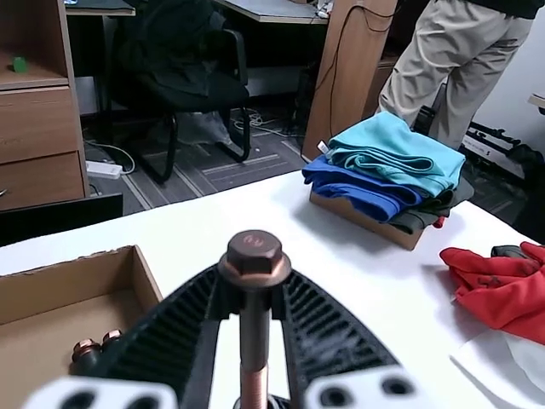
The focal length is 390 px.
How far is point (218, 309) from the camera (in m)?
0.110
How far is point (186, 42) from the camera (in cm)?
138.8
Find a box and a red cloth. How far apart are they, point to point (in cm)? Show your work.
Box: at (339, 206), depth ≈ 47.3 cm
Red cloth: at (502, 289), depth ≈ 35.2 cm
Gap in the image plane ≈ 14.4 cm
Depth gap = 47.3 − 35.2 = 12.1 cm
Distance = √(gap in the image plane² + depth gap²) = √(14.4² + 12.1²) = 18.8 cm
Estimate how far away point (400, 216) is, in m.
0.422
